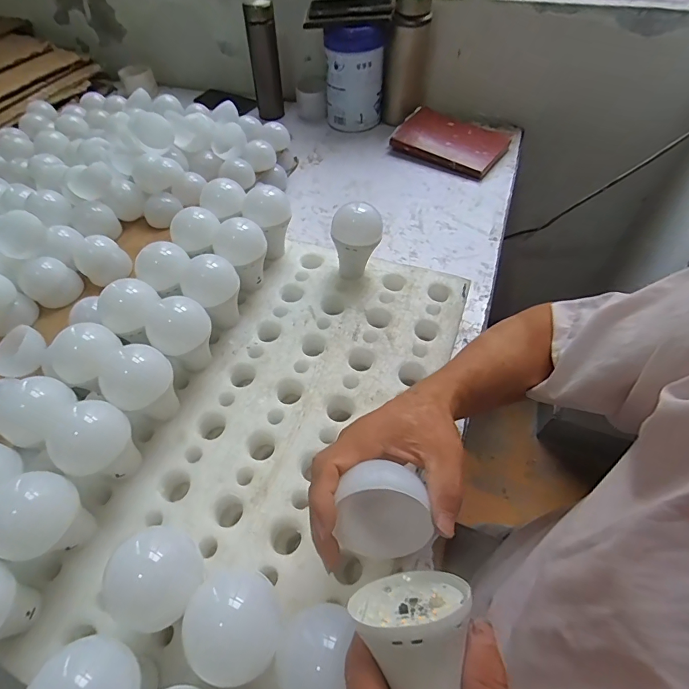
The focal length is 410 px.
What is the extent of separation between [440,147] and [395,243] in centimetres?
28.2

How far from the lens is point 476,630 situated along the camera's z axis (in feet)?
0.741

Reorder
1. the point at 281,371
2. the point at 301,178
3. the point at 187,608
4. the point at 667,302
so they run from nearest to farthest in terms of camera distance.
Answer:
the point at 187,608 → the point at 667,302 → the point at 281,371 → the point at 301,178

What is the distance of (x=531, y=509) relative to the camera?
3.916ft

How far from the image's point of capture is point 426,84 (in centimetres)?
91.5

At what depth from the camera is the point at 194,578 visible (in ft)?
0.942

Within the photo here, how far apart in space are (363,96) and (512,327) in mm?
720

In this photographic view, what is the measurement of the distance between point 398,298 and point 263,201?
8.60 inches

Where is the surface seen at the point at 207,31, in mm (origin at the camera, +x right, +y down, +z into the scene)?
(-346, -784, 1009)

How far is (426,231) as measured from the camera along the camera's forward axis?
739 millimetres

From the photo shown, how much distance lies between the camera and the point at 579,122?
965mm

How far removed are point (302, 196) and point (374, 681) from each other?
29.92 inches

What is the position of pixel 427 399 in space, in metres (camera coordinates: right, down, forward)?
(0.061, 0.041, 0.317)

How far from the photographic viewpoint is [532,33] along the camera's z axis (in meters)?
0.816

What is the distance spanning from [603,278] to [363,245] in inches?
36.01

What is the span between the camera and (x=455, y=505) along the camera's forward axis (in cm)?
25.2

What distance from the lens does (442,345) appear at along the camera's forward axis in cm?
50.0

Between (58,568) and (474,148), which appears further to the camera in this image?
(474,148)

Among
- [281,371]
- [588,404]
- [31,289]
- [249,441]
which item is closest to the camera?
[588,404]

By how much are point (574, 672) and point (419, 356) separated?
0.302m

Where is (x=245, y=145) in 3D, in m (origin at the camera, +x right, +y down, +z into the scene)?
(-0.189, -0.374, 0.764)

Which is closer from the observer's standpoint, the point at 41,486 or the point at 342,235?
the point at 41,486

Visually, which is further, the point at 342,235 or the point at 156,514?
the point at 342,235
